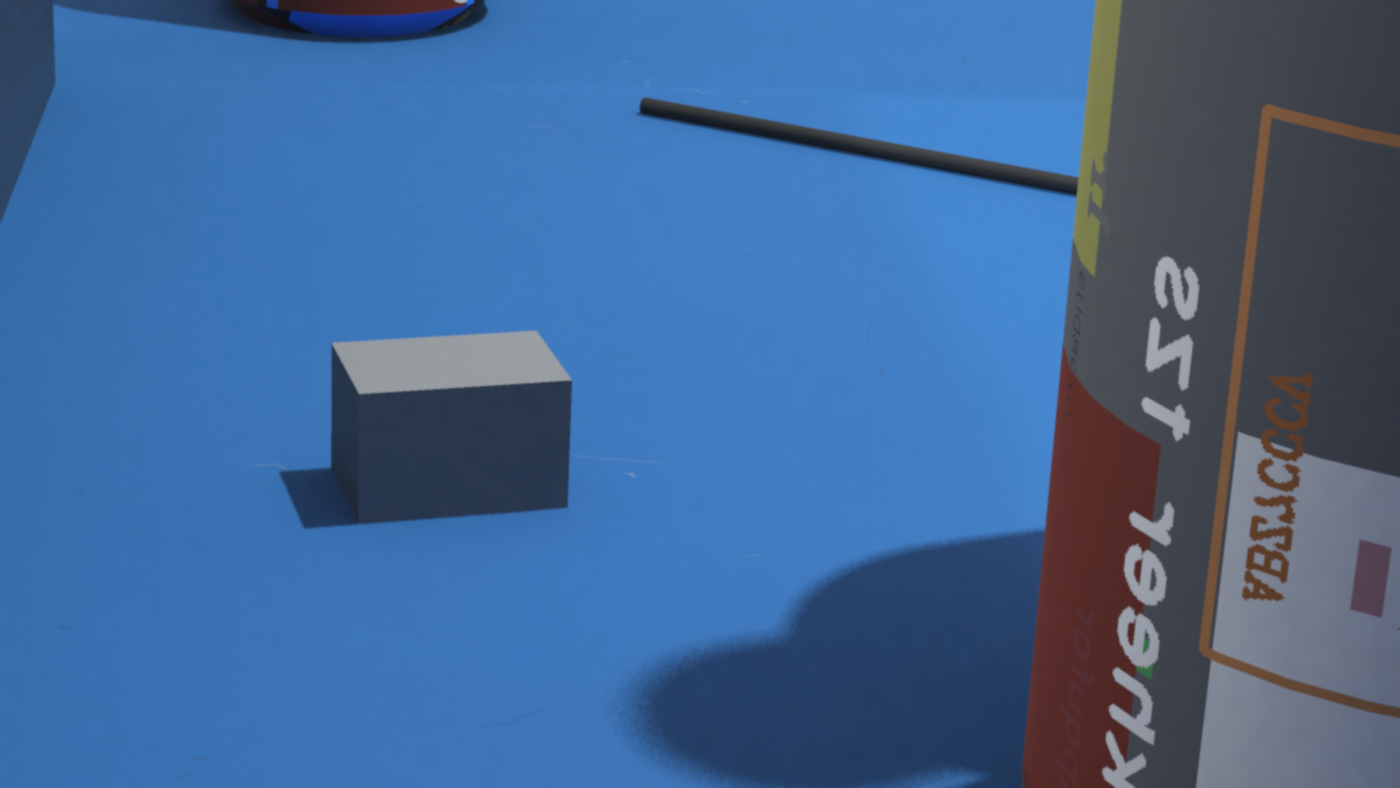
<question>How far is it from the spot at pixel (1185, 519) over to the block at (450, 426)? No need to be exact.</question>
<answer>6 inches</answer>
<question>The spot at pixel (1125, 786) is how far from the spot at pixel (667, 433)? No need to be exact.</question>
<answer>6 inches</answer>
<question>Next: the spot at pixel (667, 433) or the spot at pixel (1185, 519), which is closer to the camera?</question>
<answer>the spot at pixel (1185, 519)</answer>
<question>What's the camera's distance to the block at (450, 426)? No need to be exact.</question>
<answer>16 inches</answer>
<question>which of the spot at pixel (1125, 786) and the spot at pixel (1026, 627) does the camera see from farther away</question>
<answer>the spot at pixel (1026, 627)</answer>
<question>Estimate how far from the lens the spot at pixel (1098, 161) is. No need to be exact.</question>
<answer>11 inches</answer>
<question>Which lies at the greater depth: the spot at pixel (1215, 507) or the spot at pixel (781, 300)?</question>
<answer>the spot at pixel (781, 300)</answer>
